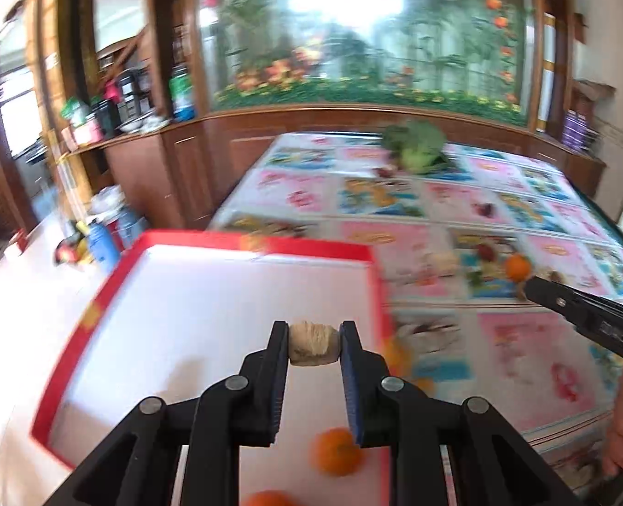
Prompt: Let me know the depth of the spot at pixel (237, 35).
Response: I'd say 99.6cm.

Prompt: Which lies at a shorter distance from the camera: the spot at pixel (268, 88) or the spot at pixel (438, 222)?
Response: The spot at pixel (438, 222), I think.

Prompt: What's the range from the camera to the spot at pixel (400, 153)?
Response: 46.6cm from the camera.

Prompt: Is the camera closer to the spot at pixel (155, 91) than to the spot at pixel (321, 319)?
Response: no

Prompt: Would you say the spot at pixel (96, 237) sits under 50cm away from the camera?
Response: no

